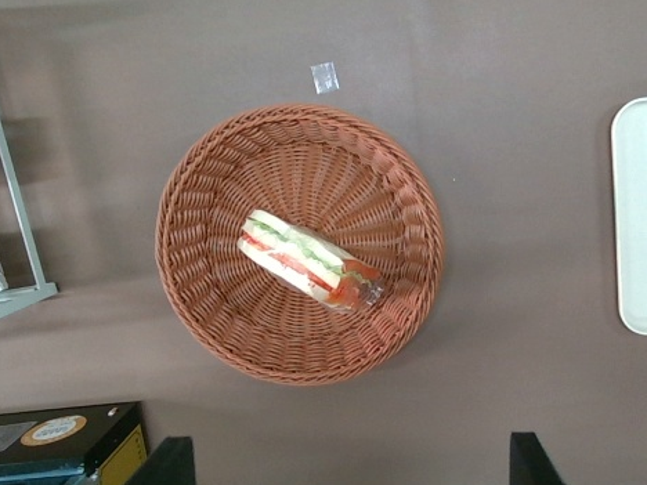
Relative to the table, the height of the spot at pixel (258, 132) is 4.2 cm.
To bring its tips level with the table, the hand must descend 44.4 cm.
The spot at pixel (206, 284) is 2.4 cm above the table.
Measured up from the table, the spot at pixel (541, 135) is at 0.0 cm.
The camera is 59.6 cm above the table.
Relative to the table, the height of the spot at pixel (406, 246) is 2.0 cm.
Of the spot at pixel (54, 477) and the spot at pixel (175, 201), the spot at pixel (175, 201) is lower.
